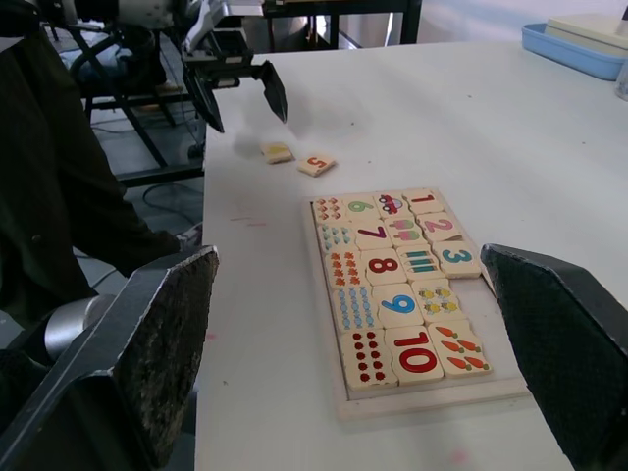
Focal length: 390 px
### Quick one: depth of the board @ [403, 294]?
About 0.255 meters.

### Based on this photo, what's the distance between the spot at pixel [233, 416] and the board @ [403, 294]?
About 0.129 meters.

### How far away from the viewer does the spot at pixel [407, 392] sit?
About 0.207 meters.

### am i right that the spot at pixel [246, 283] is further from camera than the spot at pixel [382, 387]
Yes.

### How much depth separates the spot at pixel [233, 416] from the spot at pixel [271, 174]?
About 0.188 meters.

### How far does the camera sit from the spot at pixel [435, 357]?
About 0.219 meters.

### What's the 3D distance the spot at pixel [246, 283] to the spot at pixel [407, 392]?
About 0.131 meters.

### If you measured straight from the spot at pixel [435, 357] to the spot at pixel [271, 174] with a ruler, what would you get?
About 0.244 meters.

